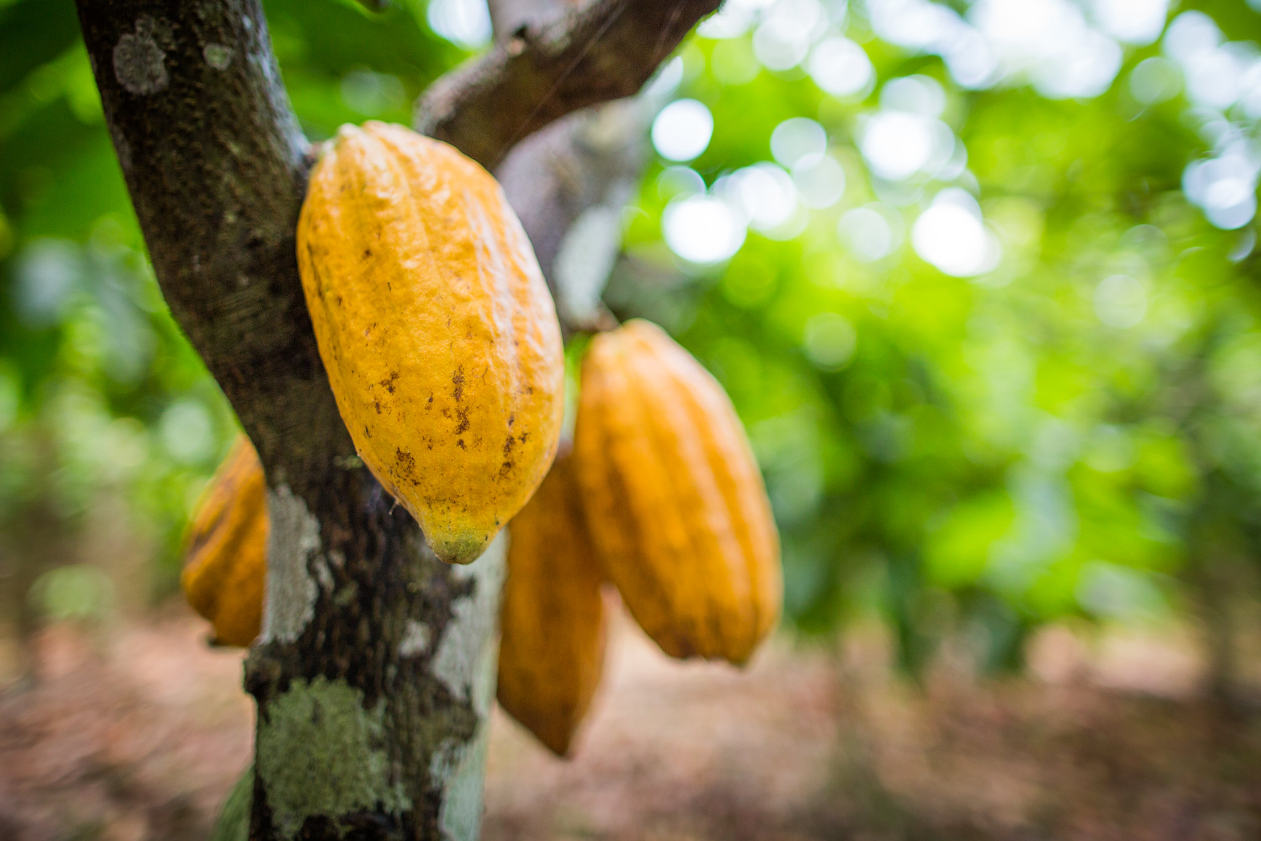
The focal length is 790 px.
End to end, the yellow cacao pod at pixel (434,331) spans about 16.5 centimetres.
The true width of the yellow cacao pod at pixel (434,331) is 8.8 centimetres.
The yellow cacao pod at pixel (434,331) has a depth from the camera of 28.9 centimetres.
